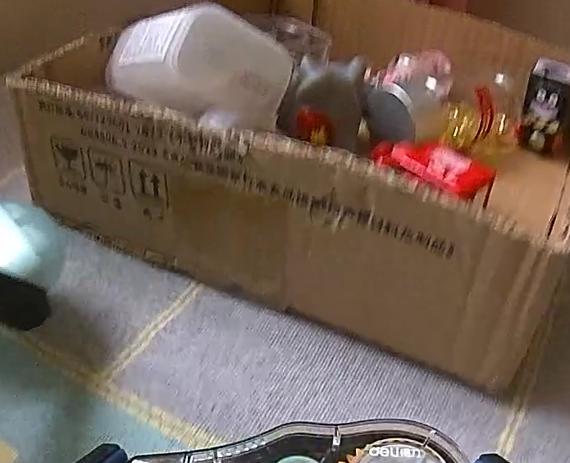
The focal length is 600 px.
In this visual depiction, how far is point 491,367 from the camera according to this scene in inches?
8.37

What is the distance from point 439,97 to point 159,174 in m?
0.15

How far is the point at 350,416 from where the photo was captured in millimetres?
218

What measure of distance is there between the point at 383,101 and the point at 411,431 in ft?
0.71

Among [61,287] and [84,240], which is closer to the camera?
[61,287]

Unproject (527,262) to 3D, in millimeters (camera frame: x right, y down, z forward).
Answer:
(77, 8, 184)

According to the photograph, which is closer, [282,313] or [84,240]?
[282,313]

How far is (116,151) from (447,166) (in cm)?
14.6

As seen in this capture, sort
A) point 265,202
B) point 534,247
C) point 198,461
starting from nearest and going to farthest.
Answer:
point 198,461, point 534,247, point 265,202

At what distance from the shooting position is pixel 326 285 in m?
0.23

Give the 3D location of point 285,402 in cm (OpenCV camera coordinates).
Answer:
(0.0, 6.4, 22.2)

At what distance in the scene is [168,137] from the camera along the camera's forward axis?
0.761 ft

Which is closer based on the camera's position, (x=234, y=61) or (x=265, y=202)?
(x=265, y=202)

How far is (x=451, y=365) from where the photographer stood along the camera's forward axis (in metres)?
0.22

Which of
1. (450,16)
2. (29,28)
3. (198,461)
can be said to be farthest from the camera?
(29,28)

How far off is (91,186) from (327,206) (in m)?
0.12

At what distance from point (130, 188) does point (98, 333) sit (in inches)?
2.50

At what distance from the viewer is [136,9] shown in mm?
644

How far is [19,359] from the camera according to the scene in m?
0.23

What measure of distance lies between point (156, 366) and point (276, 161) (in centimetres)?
9.3

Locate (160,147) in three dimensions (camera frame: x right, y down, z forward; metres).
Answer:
(-0.049, -0.034, 0.236)

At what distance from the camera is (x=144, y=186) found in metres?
0.25

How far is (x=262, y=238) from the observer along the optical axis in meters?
0.23
